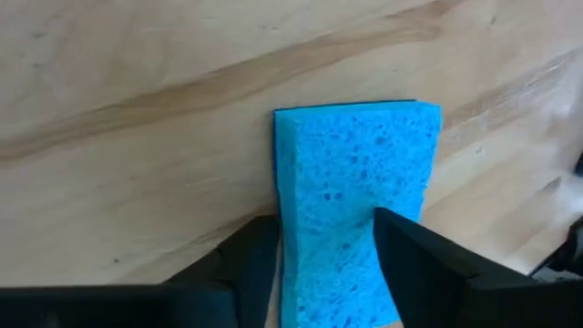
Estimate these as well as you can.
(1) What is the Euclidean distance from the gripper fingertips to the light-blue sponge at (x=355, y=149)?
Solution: approx 32 millimetres
